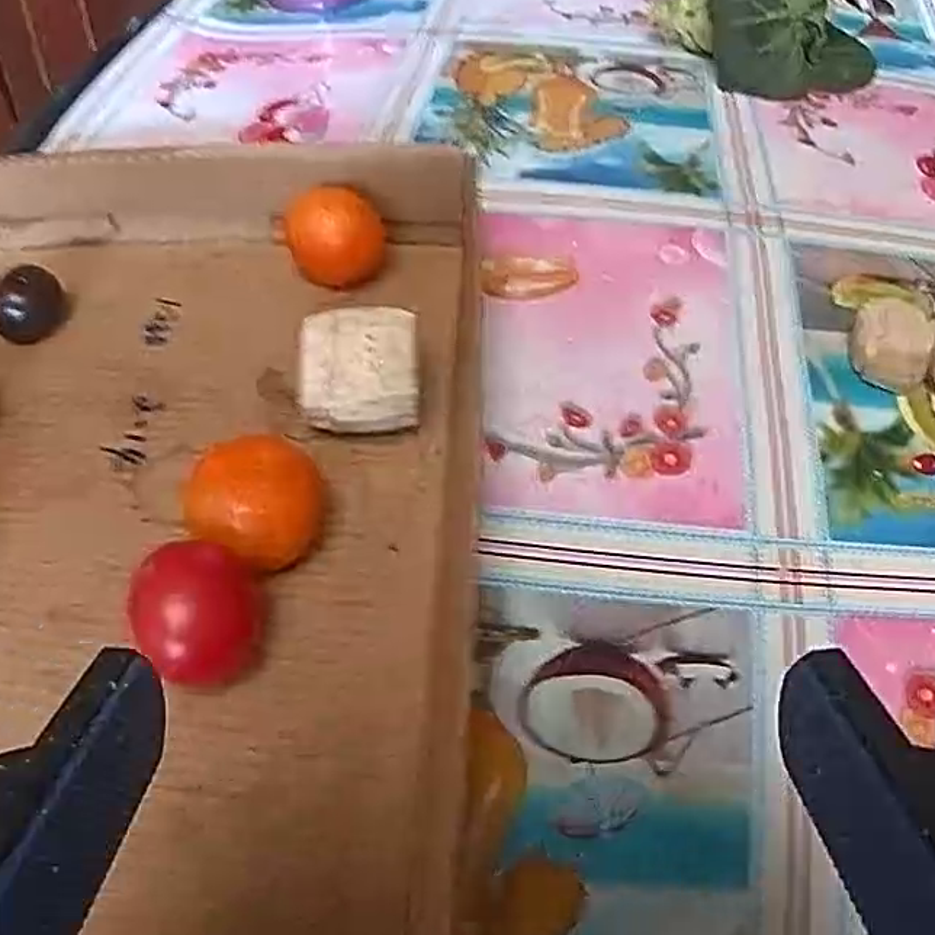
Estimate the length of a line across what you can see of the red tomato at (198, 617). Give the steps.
Physical span ≈ 3.2 cm
Edges: (143, 562), (248, 667)
Span in pixels = √((248 − 143)² + (667 − 562)²) = 148 px
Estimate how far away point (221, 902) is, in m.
0.158
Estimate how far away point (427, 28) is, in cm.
42.9
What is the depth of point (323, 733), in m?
0.184
